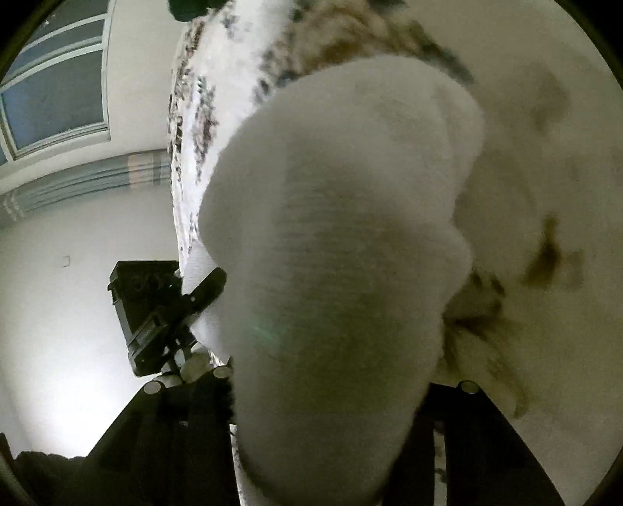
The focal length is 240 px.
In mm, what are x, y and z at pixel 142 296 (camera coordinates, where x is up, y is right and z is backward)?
(-39, -193, -226)

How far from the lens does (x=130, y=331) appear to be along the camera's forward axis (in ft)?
0.627

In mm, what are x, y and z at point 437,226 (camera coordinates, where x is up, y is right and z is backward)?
(10, 34, -57)

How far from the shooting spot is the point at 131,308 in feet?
0.675

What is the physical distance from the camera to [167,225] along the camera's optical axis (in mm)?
1813

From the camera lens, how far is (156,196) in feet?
5.822

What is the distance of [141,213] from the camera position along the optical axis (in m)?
1.682

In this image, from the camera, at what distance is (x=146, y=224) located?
5.579 feet

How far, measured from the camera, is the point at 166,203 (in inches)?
71.88

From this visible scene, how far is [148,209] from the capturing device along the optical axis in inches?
67.83

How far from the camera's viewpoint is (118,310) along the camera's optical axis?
201mm
